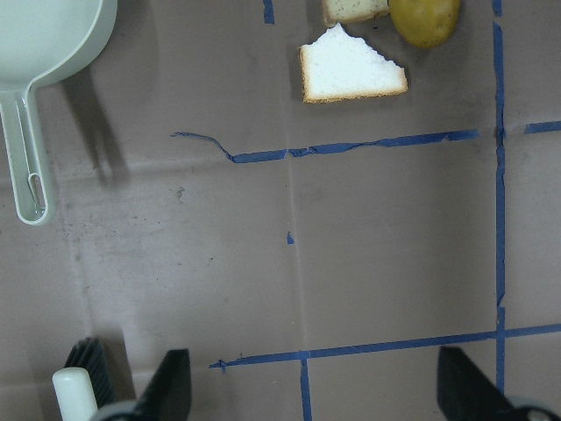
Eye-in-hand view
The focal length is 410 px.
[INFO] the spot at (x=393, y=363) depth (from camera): 0.49 meters.
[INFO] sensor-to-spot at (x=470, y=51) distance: 0.43 meters.
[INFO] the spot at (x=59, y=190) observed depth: 0.45 meters.
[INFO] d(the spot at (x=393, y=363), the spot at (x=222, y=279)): 0.23 meters.
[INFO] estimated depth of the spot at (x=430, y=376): 0.49 meters.
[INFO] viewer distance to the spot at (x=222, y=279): 0.47 meters.
